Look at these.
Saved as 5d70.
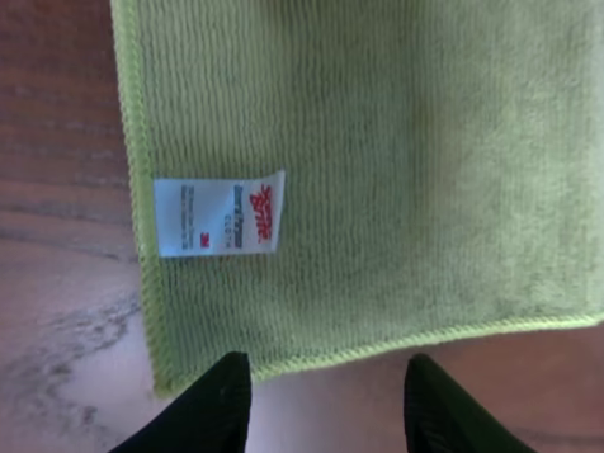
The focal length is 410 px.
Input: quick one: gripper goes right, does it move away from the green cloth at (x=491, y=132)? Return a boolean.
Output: false
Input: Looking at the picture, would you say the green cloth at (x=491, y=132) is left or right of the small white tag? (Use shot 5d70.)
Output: right
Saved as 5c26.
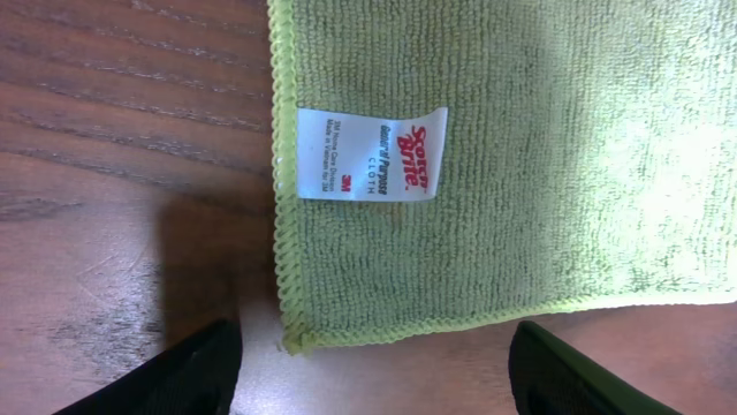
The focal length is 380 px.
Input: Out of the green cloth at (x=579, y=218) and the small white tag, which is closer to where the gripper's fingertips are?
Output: the small white tag
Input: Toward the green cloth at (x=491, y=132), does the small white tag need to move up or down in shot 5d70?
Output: up
